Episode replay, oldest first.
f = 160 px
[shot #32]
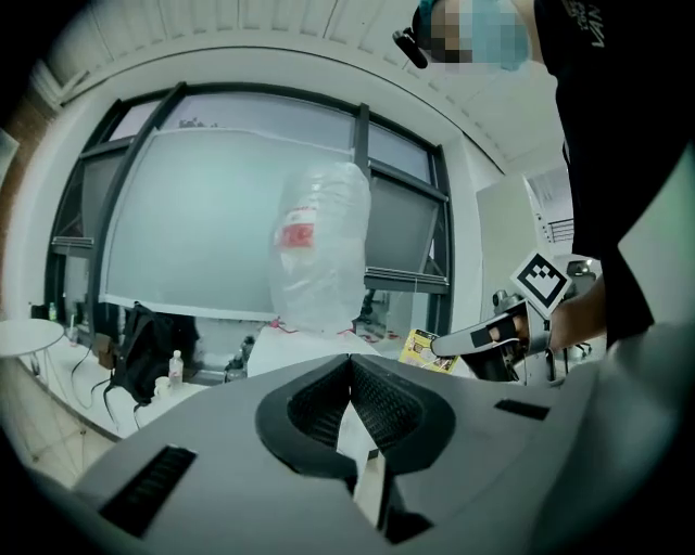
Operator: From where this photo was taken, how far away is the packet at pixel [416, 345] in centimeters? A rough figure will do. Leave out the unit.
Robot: 21
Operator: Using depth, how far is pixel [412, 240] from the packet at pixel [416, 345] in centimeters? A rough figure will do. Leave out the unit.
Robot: 136
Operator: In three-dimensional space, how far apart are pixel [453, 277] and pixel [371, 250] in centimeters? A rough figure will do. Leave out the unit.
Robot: 87
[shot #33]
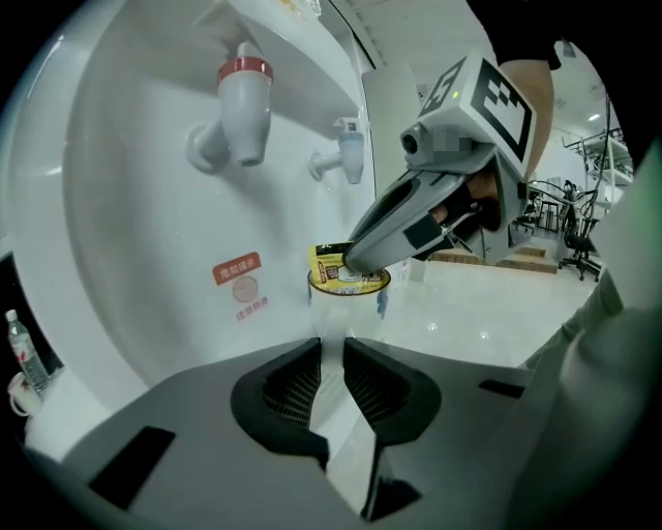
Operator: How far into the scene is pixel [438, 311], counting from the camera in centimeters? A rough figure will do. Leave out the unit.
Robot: 102
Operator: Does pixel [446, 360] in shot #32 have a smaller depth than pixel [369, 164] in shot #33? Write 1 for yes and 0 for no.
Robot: 1
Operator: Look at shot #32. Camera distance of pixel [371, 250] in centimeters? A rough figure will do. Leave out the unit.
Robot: 124
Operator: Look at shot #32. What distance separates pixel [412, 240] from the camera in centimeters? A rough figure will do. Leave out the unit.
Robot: 140
